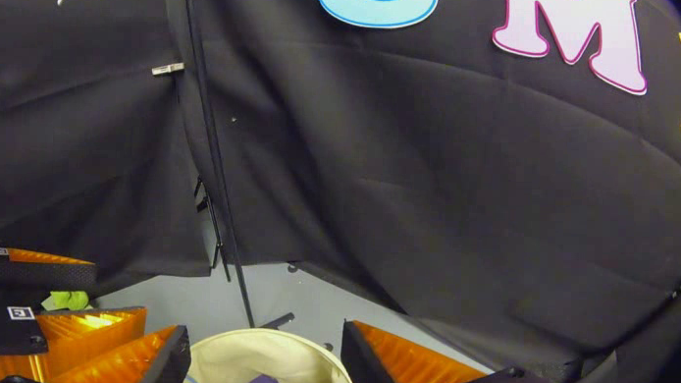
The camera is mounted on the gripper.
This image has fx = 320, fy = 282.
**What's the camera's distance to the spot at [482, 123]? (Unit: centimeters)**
55.3 centimetres.

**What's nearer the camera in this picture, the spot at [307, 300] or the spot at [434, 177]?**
The spot at [434, 177].

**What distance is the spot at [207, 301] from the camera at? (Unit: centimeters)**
108.5 centimetres.

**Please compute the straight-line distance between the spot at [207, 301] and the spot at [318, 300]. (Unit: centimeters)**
44.2 centimetres.

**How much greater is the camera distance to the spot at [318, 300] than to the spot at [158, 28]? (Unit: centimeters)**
40.7 centimetres.

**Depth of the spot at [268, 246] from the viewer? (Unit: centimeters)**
112.4 centimetres.

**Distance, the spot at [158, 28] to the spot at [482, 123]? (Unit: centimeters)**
84.2 centimetres.

